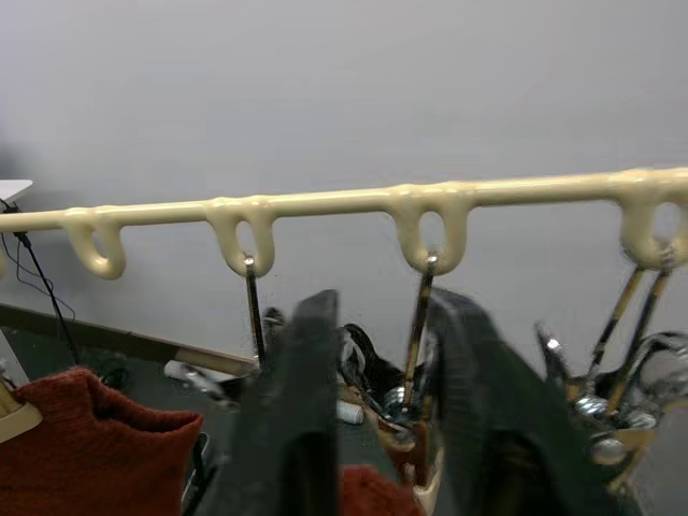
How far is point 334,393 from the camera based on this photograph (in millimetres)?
70

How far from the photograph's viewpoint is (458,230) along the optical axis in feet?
0.39

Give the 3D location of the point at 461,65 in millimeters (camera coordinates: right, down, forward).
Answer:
(176, -291, 634)

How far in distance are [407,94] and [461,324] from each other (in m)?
0.66

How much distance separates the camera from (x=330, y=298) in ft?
0.32

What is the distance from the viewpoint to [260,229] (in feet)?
0.42

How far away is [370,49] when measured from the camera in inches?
25.98

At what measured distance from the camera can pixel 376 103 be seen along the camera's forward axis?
0.70 meters

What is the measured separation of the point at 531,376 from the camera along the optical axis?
0.07 meters

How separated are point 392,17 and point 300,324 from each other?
26.13 inches

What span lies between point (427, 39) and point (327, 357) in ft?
2.19

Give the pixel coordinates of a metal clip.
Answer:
(416, 321)

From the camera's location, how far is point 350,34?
2.152ft

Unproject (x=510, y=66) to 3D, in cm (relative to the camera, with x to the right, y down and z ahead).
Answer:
(24.2, -28.1, 61.5)
